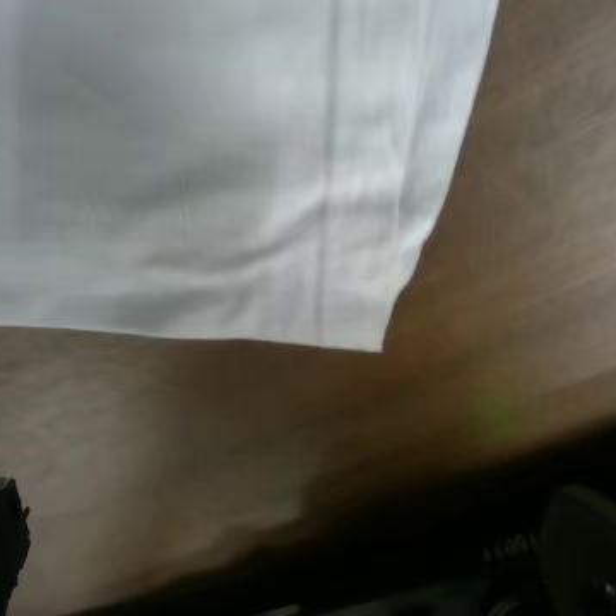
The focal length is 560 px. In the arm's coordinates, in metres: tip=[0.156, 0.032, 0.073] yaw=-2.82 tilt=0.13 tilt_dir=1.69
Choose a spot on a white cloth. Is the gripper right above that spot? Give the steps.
White cloth: at (154, 168)
Spot straight below the gripper: (293, 271)
Offset right in the picture: about -0.038 m
Offset up in the picture: about 0.031 m
Picture right, in the arm's axes = (cos(yaw), sin(yaw)) = (cos(-2.82), sin(-2.82)) = (-0.949, -0.316)
Picture up, in the arm's axes = (-sin(yaw), cos(yaw)) = (0.316, -0.949)
Move = offset right * picture right + offset up * picture up = -0.038 * (-0.949, -0.316) + 0.031 * (0.316, -0.949) = (0.046, -0.017) m
Goal = tip + move = (0.156, 0.032) + (0.046, -0.017) = (0.202, 0.015) m
Length of the move = sqrt(0.046^2 + (-0.017)^2) = 0.049 m
Lined up (within 0.02 m)? 0.049 >= 0.02, so no
